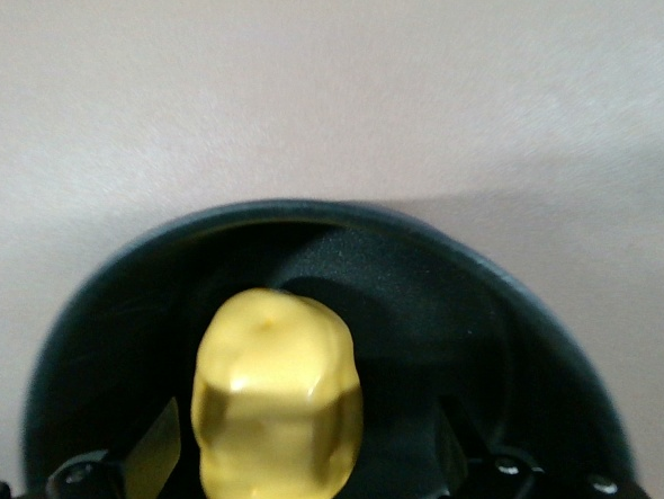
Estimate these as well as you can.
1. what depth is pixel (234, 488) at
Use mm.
About 163 millimetres
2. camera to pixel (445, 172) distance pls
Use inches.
About 7.4 inches
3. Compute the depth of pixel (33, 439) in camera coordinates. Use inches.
About 6.4 inches
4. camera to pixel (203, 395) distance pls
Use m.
About 0.163 metres
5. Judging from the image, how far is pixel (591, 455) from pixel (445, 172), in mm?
About 121 millimetres
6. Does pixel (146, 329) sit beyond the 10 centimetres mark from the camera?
Yes
